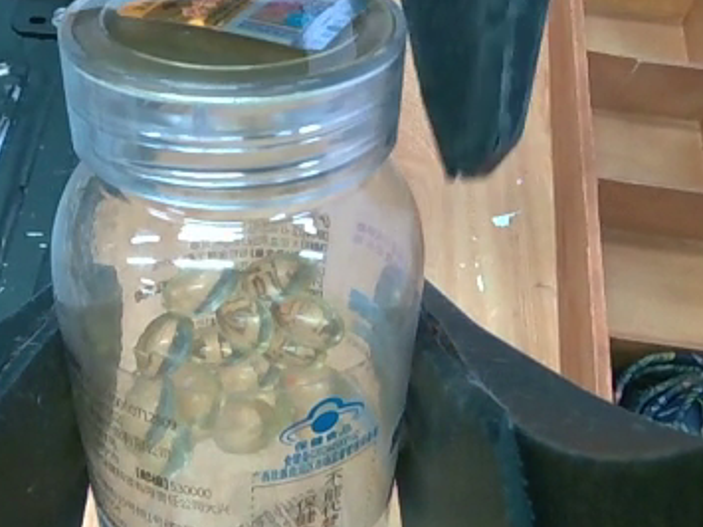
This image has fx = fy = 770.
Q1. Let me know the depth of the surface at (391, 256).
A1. ~10 cm

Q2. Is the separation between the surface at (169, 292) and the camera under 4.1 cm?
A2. no

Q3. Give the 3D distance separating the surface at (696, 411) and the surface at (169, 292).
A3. ~29 cm

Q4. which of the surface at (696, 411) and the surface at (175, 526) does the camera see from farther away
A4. the surface at (696, 411)

